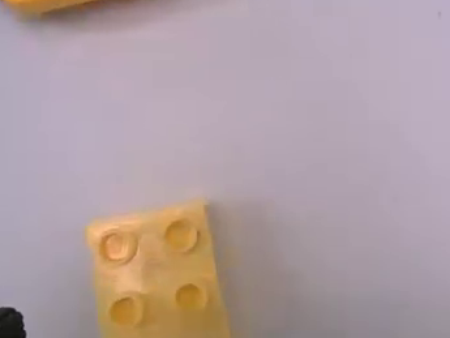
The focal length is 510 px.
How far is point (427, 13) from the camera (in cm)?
17.0
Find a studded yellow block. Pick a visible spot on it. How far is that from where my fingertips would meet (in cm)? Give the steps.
Where the fingertips would meet: pixel (270, 335), depth ≈ 9.5 cm
Studded yellow block: pixel (165, 330), depth ≈ 12.8 cm
Forward = object depth - fingertip depth = 12.8 - 9.5 = 3.3 cm
Right of the fingertips ≈ -2.6 cm
Down from the fingertips ≈ 1.1 cm
Total distance = √(forward² + right² + down²) = √(3.3² + (-2.6)² + 1.1²) = 4.3 cm
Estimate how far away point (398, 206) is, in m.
0.159
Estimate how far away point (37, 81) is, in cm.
15.2
